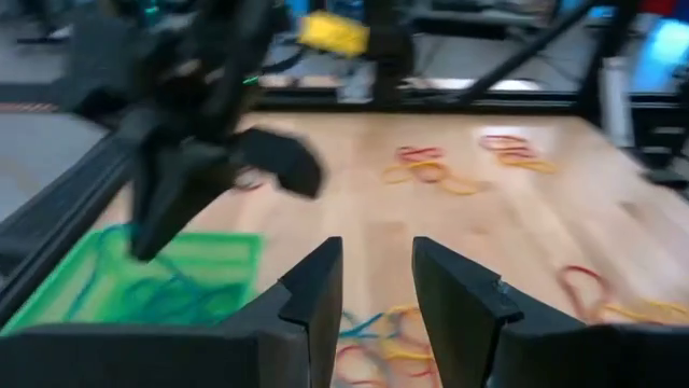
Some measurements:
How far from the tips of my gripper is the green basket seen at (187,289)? About 26.6cm
